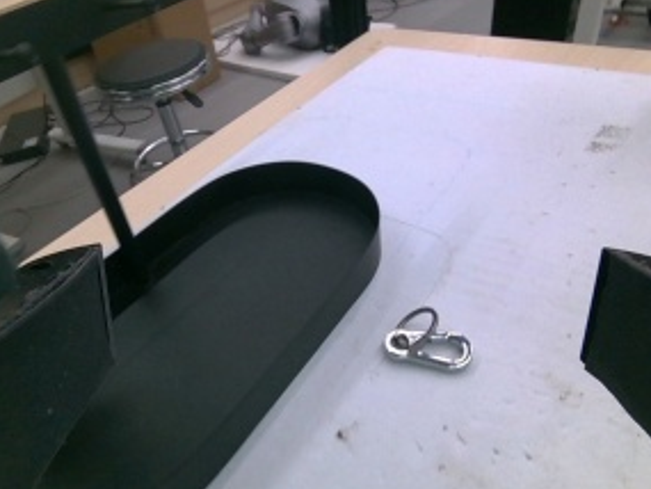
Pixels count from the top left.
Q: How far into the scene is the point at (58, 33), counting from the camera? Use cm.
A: 22.8 centimeters
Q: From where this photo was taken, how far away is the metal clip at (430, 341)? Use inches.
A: 11.4 inches
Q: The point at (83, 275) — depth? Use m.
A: 0.079 meters
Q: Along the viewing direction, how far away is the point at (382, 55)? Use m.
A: 0.628 meters
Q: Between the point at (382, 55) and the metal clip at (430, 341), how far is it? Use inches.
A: 17.7 inches
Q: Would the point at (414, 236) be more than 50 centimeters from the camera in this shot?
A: no
